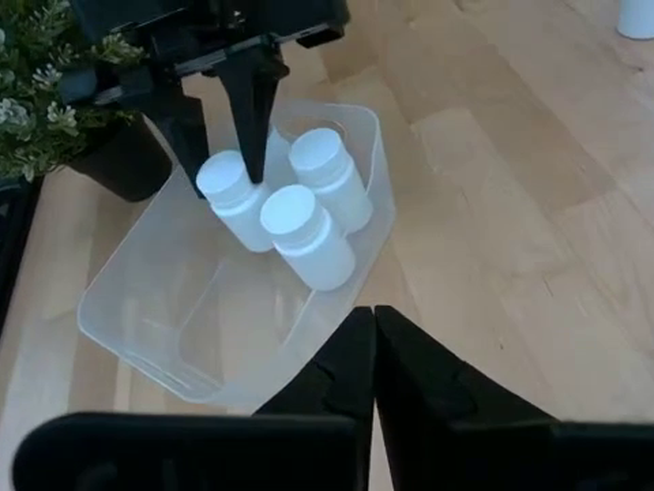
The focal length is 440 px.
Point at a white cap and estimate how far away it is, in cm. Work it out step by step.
Location: (320, 158)
Endpoints: (294, 169), (343, 144)
Size in pixels = sqrt((343 - 294)^2 + (169 - 144)^2) = 55 px
Real size: about 3.4 cm
Distance from the camera = focal length * real size / size in pixels = 440 * 3.4 / 55 = 27.2 cm
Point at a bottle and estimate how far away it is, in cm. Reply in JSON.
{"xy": [311, 244], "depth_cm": 26.5}
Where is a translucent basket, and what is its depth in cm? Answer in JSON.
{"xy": [199, 307], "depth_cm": 34.3}
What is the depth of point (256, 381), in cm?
28.9
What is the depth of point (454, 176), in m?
0.319
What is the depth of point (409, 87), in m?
0.388
